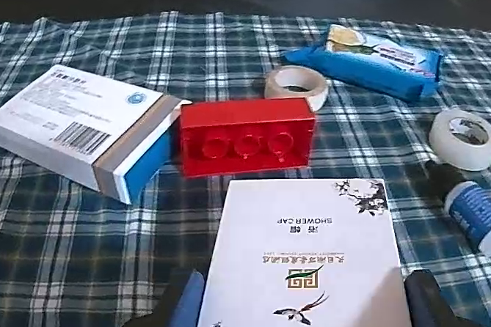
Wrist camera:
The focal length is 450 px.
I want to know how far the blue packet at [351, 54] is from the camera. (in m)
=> I'd estimate 0.292 m.
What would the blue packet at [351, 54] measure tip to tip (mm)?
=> 88 mm, roughly.
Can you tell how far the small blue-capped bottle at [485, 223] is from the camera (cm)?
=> It's about 19.7 cm away.
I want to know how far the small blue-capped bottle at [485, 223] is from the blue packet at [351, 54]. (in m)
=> The distance is about 0.147 m.
